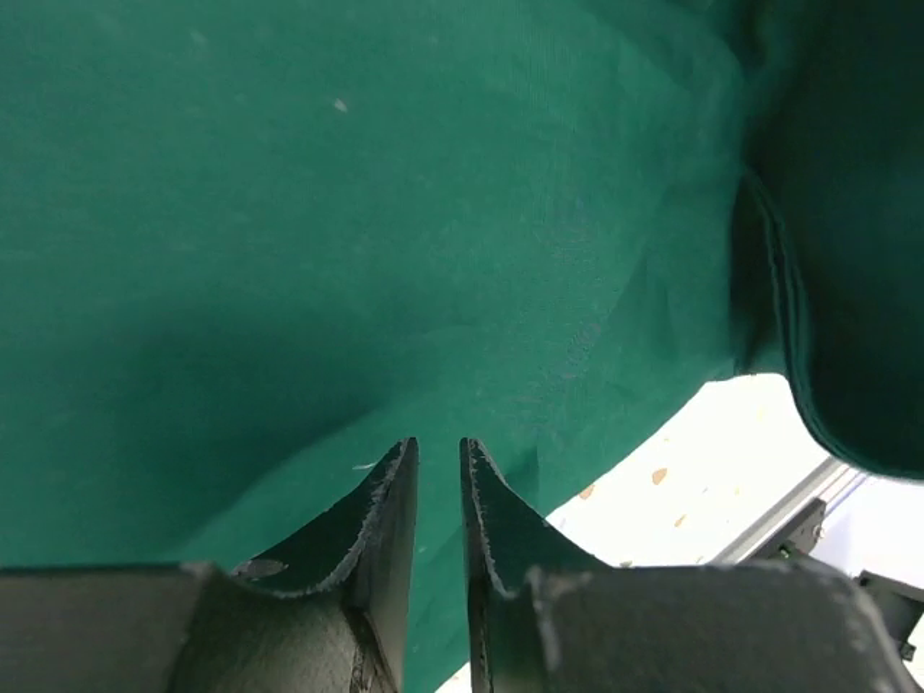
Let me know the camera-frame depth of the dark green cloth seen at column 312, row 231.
roughly 13.3 cm
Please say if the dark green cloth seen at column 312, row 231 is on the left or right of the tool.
left
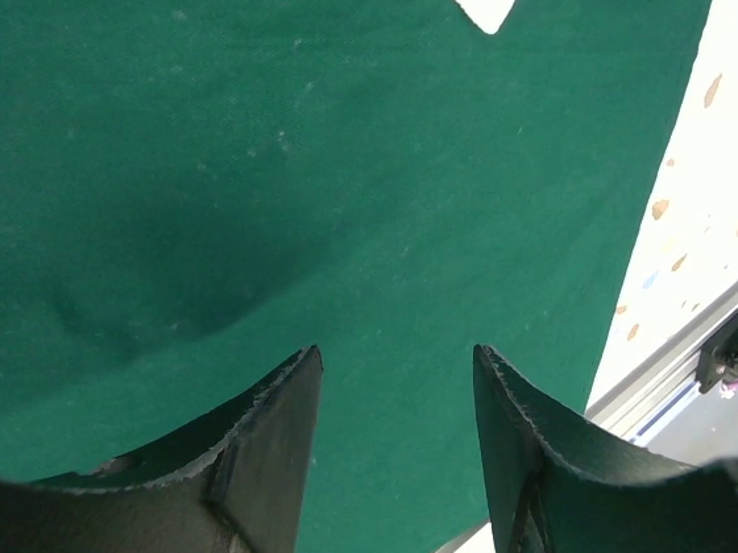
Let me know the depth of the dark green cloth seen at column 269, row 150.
roughly 14.7 cm
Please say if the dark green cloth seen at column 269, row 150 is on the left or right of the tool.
left
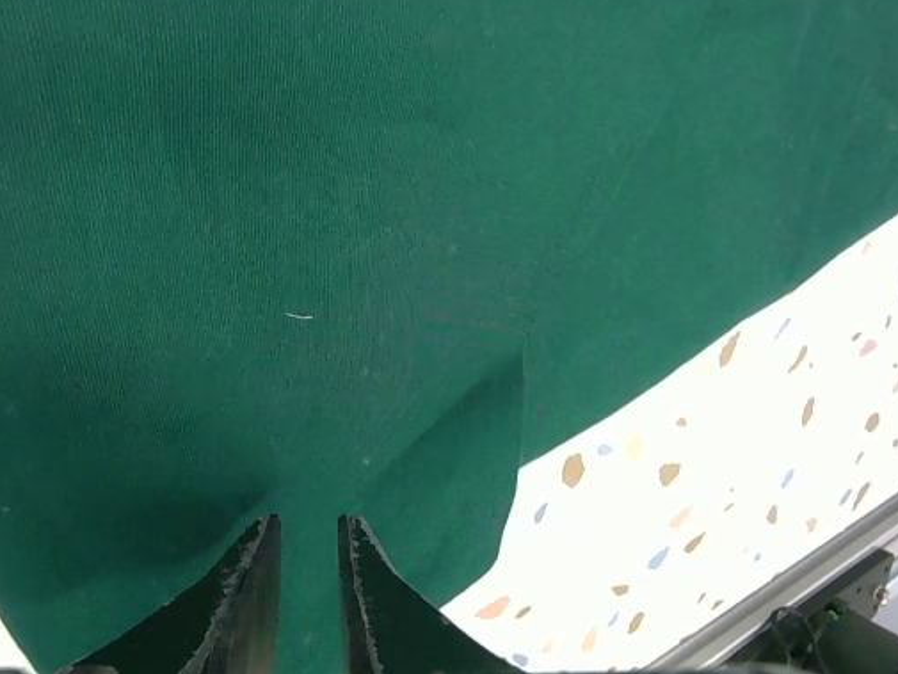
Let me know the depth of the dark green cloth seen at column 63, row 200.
roughly 12.7 cm
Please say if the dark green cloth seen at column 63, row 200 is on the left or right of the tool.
left
